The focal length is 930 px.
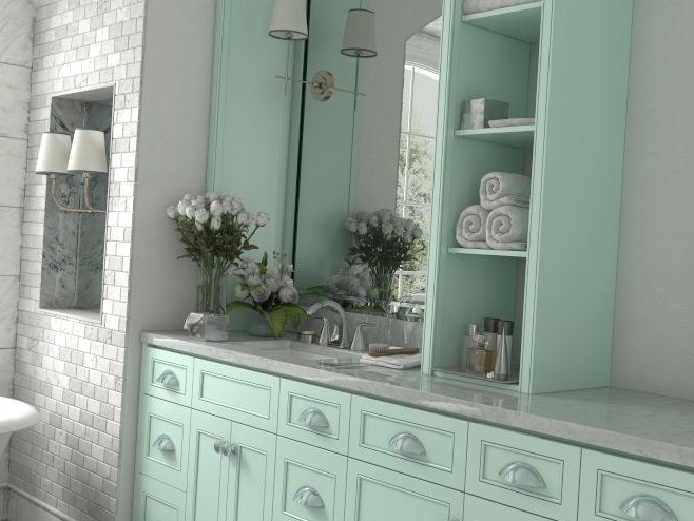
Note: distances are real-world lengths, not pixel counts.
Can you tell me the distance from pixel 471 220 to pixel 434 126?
841 mm

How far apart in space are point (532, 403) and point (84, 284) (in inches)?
116

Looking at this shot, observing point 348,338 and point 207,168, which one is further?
point 207,168

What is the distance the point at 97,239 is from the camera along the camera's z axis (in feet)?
16.0

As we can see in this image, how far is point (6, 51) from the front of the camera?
5.04 meters

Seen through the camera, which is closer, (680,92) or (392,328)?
(680,92)

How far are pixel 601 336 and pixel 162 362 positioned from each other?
1.93 meters

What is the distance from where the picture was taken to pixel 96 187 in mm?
4908

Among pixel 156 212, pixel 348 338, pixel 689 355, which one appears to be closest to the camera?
pixel 689 355

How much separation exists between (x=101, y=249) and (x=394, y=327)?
5.53 ft

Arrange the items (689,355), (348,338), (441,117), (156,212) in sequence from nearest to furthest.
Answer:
1. (689,355)
2. (441,117)
3. (348,338)
4. (156,212)

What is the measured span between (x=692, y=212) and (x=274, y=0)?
243 cm

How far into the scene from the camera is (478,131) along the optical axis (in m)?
3.20

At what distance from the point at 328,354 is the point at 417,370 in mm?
720

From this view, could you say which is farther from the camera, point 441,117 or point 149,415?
point 149,415

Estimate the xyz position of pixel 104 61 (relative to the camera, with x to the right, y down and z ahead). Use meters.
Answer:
(-1.13, -0.93, 4.48)

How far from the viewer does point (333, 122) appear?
14.5 ft

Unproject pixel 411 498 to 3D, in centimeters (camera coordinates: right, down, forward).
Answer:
(20, 75, 293)

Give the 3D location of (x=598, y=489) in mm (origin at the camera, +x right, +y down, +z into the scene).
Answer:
(654, 597, 2392)

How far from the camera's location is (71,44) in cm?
477

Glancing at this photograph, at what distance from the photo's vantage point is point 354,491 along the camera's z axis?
3127 mm

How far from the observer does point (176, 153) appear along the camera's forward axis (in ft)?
14.2

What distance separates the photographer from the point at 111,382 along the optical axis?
14.1 feet
